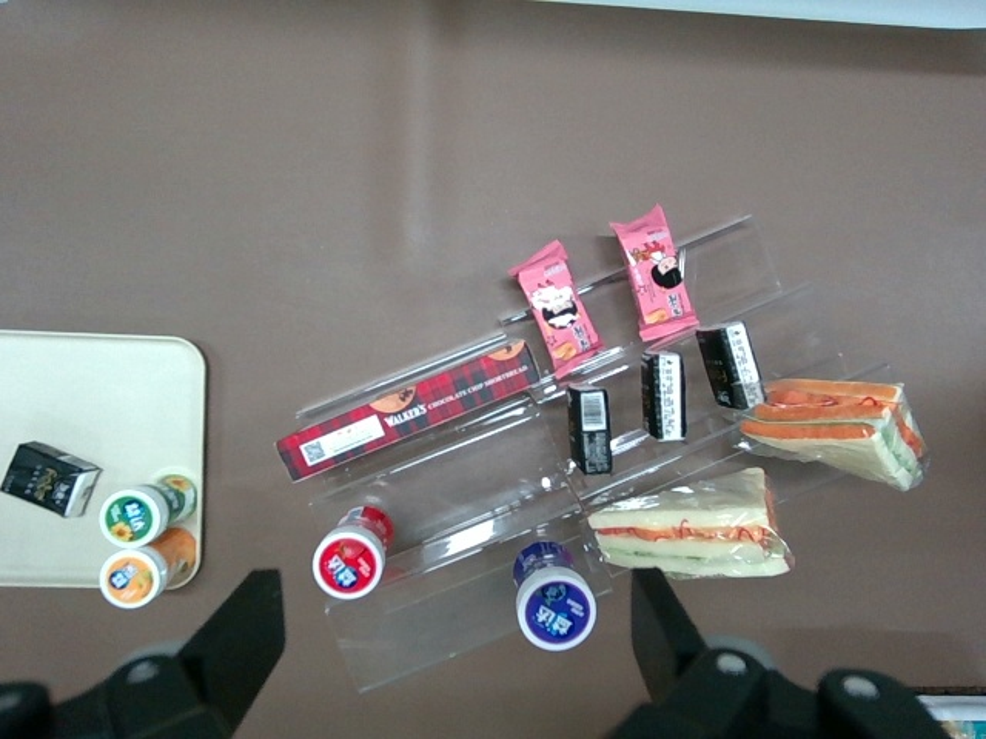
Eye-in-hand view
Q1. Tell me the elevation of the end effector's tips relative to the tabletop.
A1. 479 mm

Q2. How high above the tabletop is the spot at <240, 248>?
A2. 0 mm

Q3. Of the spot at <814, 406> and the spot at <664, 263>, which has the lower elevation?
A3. the spot at <664, 263>

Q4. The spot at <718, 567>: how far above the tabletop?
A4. 225 mm

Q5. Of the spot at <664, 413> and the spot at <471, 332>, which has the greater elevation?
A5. the spot at <664, 413>

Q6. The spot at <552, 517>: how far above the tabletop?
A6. 15 mm

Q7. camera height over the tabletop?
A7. 633 mm

